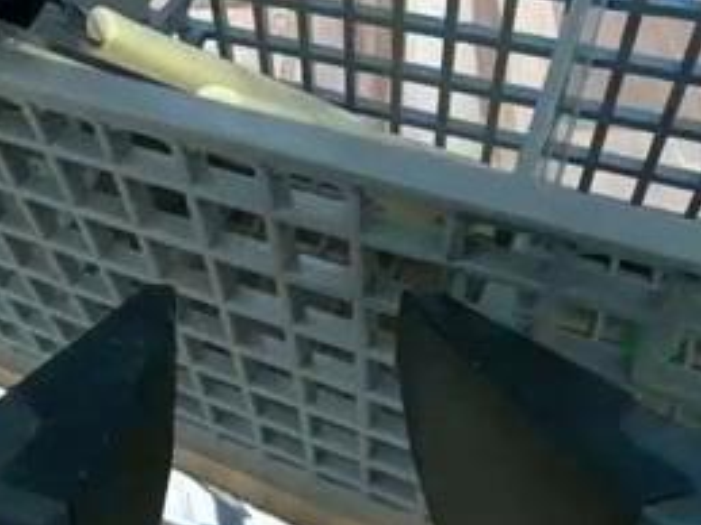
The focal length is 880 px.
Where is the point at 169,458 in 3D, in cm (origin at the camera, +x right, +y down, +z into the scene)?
(-2.1, 2.2, 9.8)

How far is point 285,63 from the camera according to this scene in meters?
0.250

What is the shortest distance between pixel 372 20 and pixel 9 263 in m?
0.113

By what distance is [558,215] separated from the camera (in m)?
0.099

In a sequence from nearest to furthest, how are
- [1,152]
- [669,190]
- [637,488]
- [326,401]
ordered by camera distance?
[637,488] → [1,152] → [326,401] → [669,190]

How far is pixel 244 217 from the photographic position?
5.08 inches

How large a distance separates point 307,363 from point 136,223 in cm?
4.1

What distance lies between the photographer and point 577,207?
0.099m

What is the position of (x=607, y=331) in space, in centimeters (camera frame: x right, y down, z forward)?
(3.1, 0.8, 11.8)

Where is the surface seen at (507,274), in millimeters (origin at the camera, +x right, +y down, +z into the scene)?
(18, 1, 110)

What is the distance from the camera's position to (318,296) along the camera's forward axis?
0.139 meters

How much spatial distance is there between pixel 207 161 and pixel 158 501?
45mm

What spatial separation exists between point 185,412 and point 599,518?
0.142 m

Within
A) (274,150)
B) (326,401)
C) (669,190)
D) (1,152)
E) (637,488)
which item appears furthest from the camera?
(669,190)

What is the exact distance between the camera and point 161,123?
10.6 cm

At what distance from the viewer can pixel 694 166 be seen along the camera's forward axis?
247mm

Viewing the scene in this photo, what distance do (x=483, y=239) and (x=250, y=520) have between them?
0.126 m

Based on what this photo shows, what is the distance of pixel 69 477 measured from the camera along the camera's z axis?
0.061 m

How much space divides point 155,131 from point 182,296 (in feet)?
0.159

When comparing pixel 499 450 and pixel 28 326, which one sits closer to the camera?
pixel 499 450

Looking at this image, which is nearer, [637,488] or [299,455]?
[637,488]

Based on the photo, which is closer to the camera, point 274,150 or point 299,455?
point 274,150

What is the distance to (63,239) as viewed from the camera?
0.151 meters
